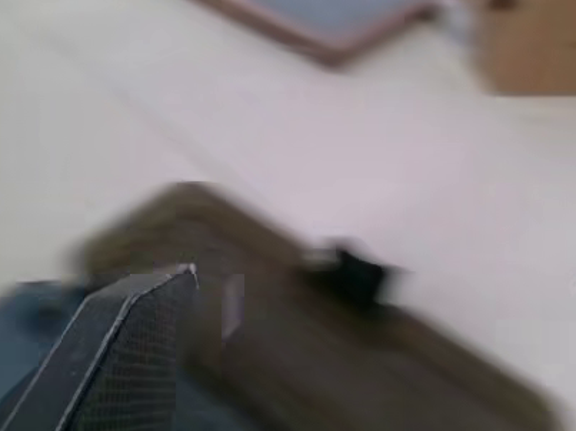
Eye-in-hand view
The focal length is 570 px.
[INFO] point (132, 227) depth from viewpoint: 256 mm
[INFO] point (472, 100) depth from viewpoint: 395 mm
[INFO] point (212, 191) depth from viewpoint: 279 mm
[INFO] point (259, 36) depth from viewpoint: 428 mm
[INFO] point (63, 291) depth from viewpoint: 216 mm
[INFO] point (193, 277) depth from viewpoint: 106 mm
